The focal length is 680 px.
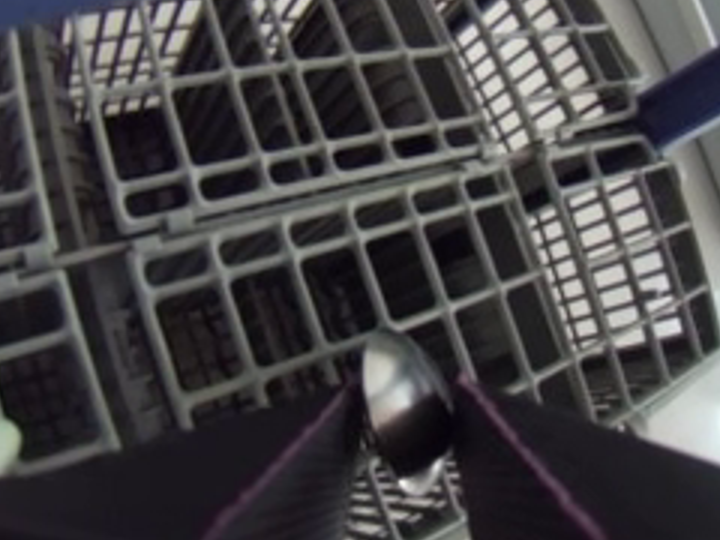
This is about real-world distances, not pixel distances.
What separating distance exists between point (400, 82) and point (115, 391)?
0.093m

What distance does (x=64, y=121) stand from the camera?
11.5 cm

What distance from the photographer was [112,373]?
0.109 m

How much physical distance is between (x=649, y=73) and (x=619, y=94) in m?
0.258

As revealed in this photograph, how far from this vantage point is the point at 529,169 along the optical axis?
159 millimetres

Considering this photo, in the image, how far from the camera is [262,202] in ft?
0.420

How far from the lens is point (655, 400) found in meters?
0.162

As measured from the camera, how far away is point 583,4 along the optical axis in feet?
0.617

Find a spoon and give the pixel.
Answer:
(403, 394)

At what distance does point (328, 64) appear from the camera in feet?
0.472

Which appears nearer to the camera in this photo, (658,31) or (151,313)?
(151,313)

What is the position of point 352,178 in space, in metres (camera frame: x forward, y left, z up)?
(0.137, 0.002, 0.018)

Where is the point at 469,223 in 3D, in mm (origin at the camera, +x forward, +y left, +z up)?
(147, -24, 10)

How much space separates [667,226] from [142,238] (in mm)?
142

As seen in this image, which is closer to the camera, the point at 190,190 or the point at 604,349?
the point at 190,190

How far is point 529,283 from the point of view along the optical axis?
5.92 inches

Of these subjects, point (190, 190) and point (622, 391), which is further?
point (622, 391)

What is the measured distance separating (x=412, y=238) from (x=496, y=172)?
0.090 feet
